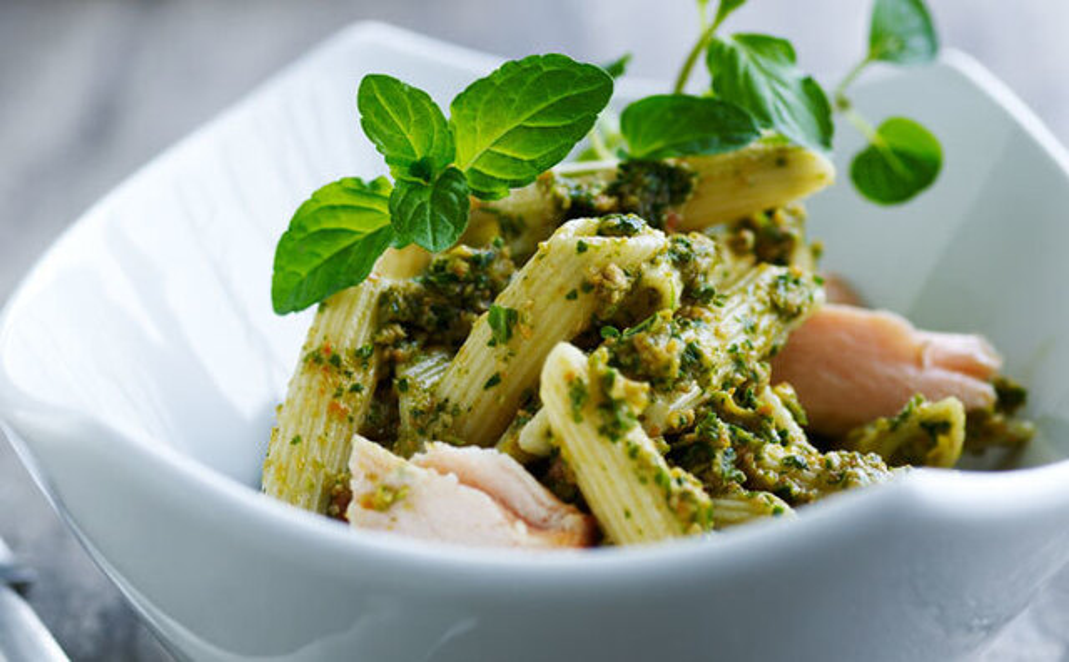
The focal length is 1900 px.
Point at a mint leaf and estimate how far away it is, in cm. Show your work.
Position in the image: (525, 119)
Edge pixels: (458, 166), (600, 67)
Apparent span = √((600 - 458)² + (166 - 67)²) = 173 px
Physical span ≈ 3.1 cm
Distance = focal length · physical span / apparent span = 1900 · 3.1 / 173 = 34.0 cm
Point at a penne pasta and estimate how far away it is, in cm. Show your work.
Position in the image: (326, 400)
Edge pixels: (293, 504), (369, 276)
Apparent span = √((369 - 293)² + (504 - 276)²) = 240 px
Physical span ≈ 4.3 cm
Distance = focal length · physical span / apparent span = 1900 · 4.3 / 240 = 34.0 cm
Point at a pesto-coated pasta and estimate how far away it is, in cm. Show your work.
Position in the image: (537, 321)
Edge pixels: (440, 435), (627, 218)
Apparent span = √((627 - 440)² + (435 - 218)²) = 286 px
Physical span ≈ 5.0 cm
Distance = focal length · physical span / apparent span = 1900 · 5.0 / 286 = 33.2 cm
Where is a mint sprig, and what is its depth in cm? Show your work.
Position in the image: (435, 168)
Edge pixels: (271, 285), (598, 67)
Apparent span = √((598 - 271)² + (285 - 67)²) = 393 px
Physical span ≈ 7.1 cm
Distance = focal length · physical span / apparent span = 1900 · 7.1 / 393 = 34.3 cm
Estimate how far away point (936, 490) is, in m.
0.277
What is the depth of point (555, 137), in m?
0.339
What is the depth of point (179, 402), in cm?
37.7
